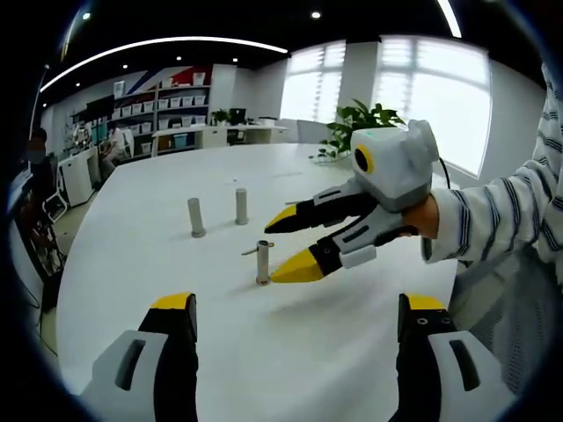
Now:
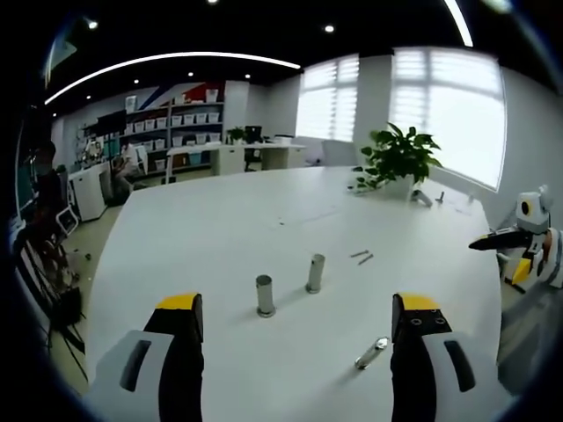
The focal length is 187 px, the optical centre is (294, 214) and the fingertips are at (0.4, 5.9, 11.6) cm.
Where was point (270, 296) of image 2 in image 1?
[200, 221]
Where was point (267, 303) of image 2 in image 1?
[198, 226]
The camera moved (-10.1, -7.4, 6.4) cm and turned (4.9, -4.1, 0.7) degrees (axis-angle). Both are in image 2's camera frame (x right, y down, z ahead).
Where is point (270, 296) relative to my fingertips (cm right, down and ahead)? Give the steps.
Match in image 1: (200, 221)
Lens distortion: too large to triangulate
Estimated depth ~ 22.0 cm
Right of the camera ~ -3.0 cm
Down from the camera ~ 10.3 cm
Offset = (right, down, depth) - fingertips = (-3.0, 10.3, 22.0) - (0.4, 5.9, 11.6) = (-3.4, 4.4, 10.4) cm
Is that point where the fingertips would close? no
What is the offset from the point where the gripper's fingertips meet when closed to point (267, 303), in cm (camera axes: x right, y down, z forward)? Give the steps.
Match in image 1: (198, 226)
Lens distortion: too large to triangulate
Estimated depth ~ 22.1 cm
Right of the camera ~ -3.4 cm
Down from the camera ~ 11.5 cm
Offset = (right, down, depth) - fingertips = (-3.4, 11.5, 22.1) - (0.4, 5.9, 11.6) = (-3.8, 5.6, 10.5) cm
Is that point where the fingertips would close? no
